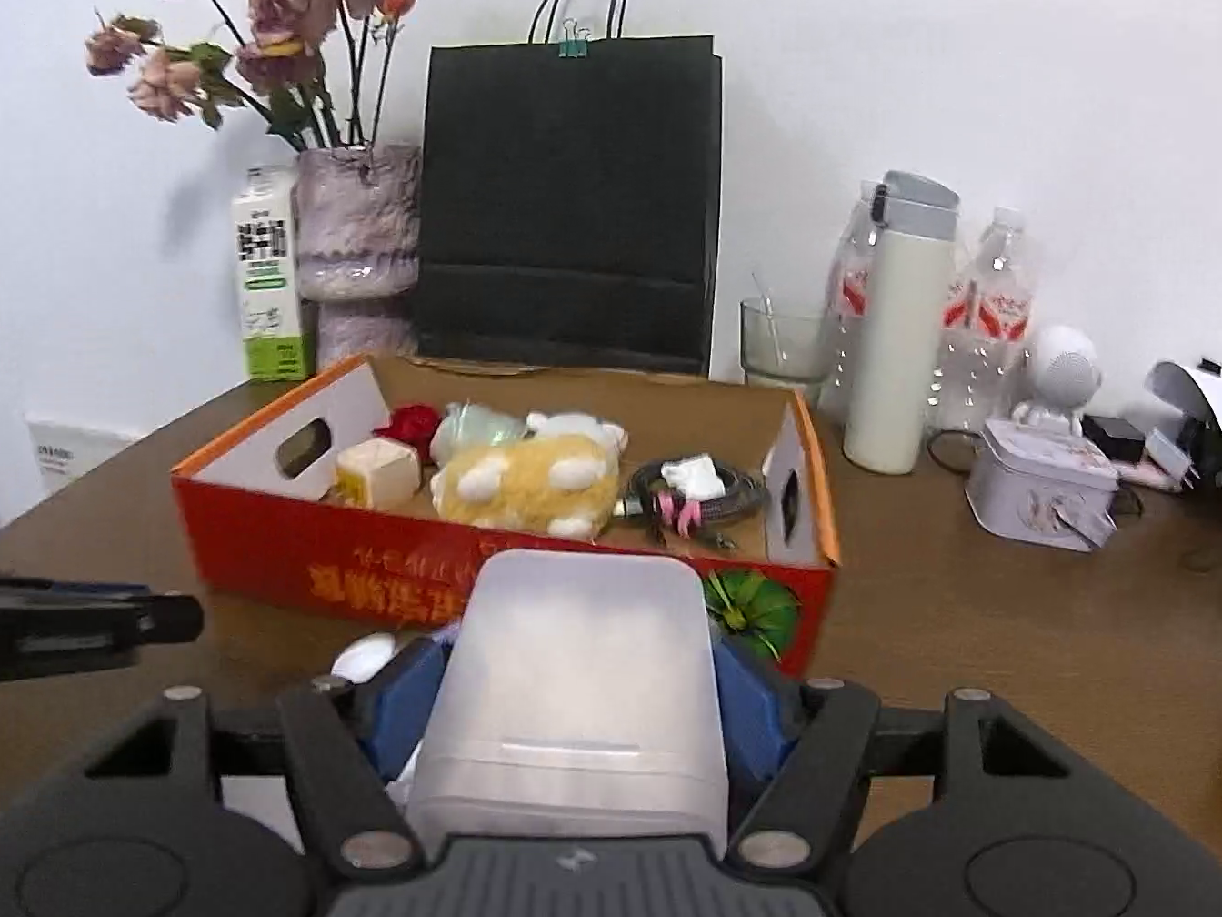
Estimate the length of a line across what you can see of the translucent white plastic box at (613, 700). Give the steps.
Actual size ~ 4.6 cm
Opposite edges: (435, 699), (719, 702)
Size in pixels = sqrt((719 - 435)**2 + (702 - 699)**2) = 284 px
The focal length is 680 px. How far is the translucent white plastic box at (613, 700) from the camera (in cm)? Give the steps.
Distance from the camera = focal length * actual size / size in pixels = 680 * 4.6 / 284 = 11.0 cm
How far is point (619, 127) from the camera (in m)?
0.465
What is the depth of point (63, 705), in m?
0.240
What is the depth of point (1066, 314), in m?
0.507
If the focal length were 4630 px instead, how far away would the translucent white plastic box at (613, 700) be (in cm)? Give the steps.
Distance from the camera = focal length * actual size / size in pixels = 4630 * 4.6 / 284 = 75.0 cm
